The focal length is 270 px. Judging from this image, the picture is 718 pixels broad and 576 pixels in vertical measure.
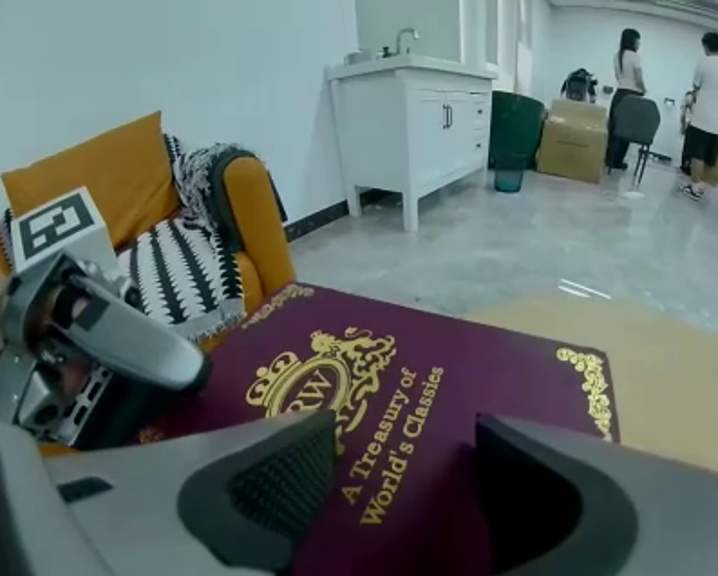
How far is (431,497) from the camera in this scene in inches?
3.18

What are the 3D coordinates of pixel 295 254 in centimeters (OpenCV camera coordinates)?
(-30.6, -15.9, 131.0)

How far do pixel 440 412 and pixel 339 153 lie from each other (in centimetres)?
152.8

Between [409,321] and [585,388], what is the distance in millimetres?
88

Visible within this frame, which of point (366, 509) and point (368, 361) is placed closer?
point (366, 509)

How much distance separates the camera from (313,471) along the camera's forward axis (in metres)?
0.08

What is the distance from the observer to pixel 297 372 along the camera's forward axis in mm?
125

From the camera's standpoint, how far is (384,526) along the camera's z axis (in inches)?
3.02

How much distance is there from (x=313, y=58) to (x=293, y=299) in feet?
4.81

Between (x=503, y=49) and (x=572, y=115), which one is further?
(x=503, y=49)

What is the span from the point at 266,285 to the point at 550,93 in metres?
5.36

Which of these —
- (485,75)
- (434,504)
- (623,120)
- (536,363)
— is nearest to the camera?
(434,504)

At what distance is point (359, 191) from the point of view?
4.949ft

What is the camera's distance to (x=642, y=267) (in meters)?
0.81

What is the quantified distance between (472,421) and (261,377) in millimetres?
97

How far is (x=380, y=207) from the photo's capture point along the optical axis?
164.3 cm

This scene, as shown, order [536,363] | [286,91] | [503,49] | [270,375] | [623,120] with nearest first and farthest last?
[536,363] < [270,375] < [286,91] < [623,120] < [503,49]

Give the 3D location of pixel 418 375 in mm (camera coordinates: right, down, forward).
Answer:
(25, 38, 112)

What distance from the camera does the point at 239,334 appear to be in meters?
0.14

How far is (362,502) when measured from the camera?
0.08 m

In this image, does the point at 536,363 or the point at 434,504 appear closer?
the point at 434,504

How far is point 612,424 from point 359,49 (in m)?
1.79

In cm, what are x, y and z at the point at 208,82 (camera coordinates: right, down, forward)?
(-62.0, -78.7, 87.4)
